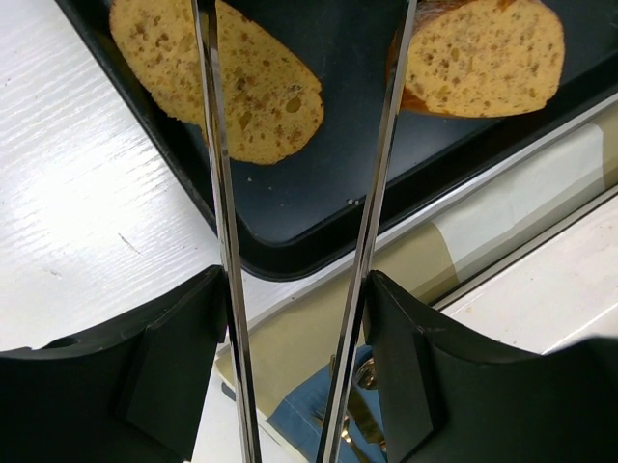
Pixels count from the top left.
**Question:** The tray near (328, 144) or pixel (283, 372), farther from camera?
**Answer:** Pixel (283, 372)

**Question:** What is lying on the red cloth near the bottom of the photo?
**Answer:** The cloth is blue, not red; cutlery is on it.

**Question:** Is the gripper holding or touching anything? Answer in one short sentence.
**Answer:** The gripper does not appear to be holding anything; its fingers are open.

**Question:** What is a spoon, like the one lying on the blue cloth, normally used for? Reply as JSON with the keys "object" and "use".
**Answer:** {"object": "spoon", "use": "eating, stirring or serving food"}

